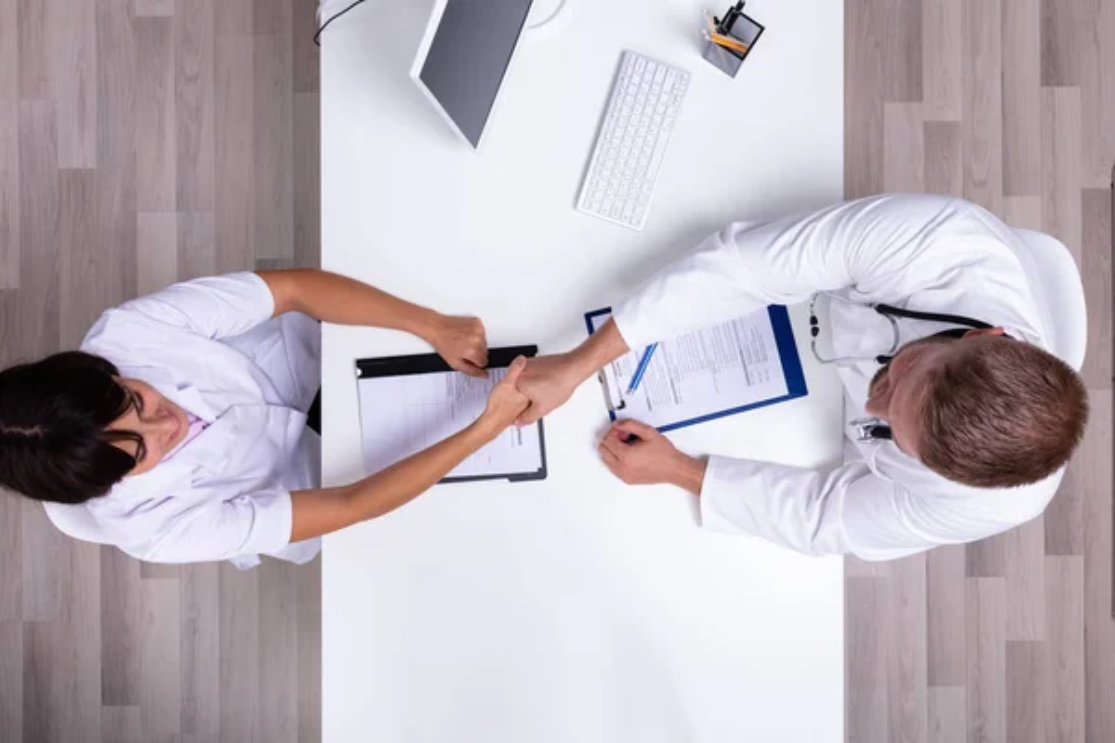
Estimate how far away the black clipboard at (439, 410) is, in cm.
144.7
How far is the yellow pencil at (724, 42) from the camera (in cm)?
137.9
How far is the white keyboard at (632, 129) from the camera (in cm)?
141.4
